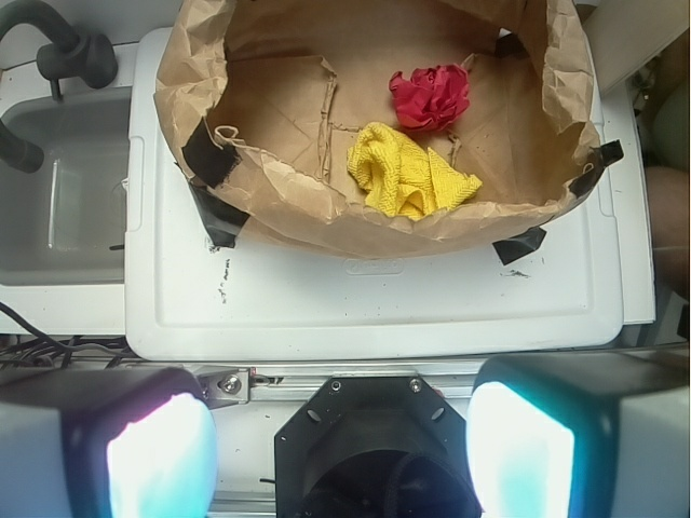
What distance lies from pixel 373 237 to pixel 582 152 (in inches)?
4.84

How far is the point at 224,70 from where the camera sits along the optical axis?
0.201 m

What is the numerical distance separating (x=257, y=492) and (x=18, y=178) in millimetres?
369

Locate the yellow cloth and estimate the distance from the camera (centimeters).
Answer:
(406, 173), 27.3 centimeters

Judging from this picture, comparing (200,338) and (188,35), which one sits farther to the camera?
(200,338)

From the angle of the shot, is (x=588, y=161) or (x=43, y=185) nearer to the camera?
(x=588, y=161)

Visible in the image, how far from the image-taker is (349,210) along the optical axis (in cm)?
15.2

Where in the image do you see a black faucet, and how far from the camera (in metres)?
[65, 49], 0.296 metres

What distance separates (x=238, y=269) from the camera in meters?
0.295

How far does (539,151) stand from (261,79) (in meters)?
0.238

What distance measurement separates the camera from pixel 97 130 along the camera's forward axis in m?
0.327

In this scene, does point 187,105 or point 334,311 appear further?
point 334,311

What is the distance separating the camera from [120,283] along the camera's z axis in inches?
12.06

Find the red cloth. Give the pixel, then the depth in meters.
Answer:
(432, 98), 0.263 meters

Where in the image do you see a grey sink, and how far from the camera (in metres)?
[61,183], 0.326 metres

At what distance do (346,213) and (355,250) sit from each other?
3.8 cm

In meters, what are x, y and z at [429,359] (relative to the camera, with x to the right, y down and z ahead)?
(0.082, 0.078, 0.287)

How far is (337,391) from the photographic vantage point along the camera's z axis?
269 mm

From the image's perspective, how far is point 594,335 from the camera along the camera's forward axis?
0.936 feet

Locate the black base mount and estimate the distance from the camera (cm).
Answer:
(374,444), 20.4 cm

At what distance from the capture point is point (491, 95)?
296mm

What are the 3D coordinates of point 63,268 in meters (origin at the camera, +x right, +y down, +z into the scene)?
(-0.244, 0.004, 0.314)
